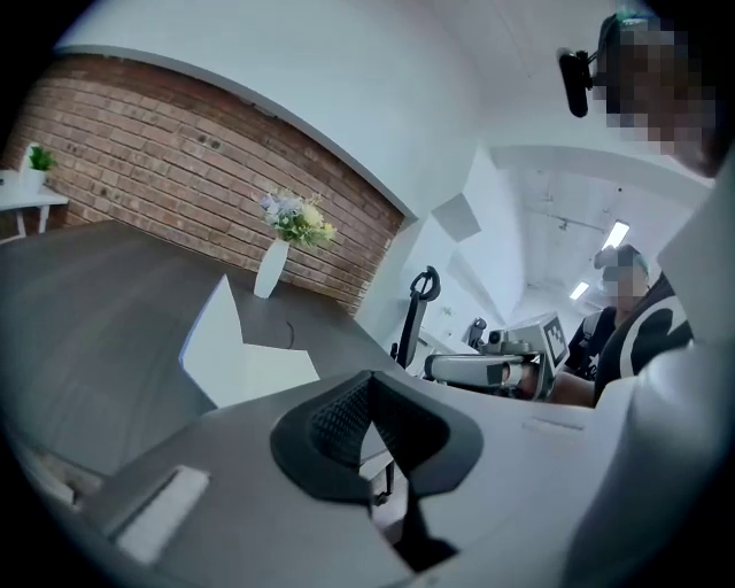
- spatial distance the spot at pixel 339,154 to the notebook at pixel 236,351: 33.0 inches.
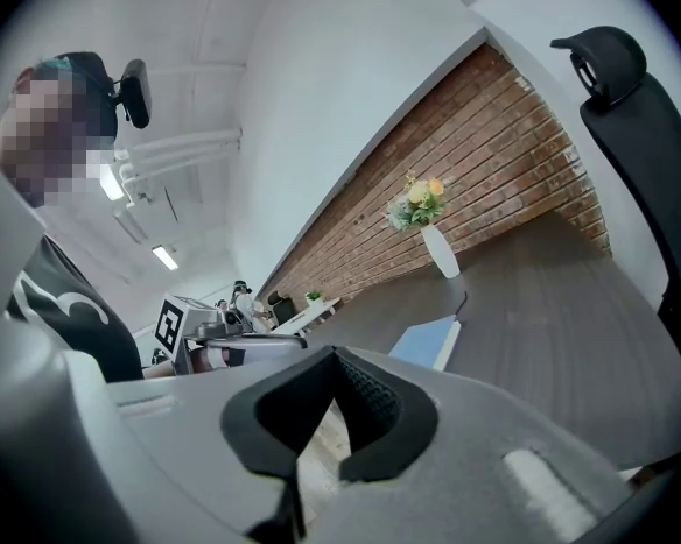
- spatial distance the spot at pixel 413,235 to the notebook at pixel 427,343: 26.6 inches.
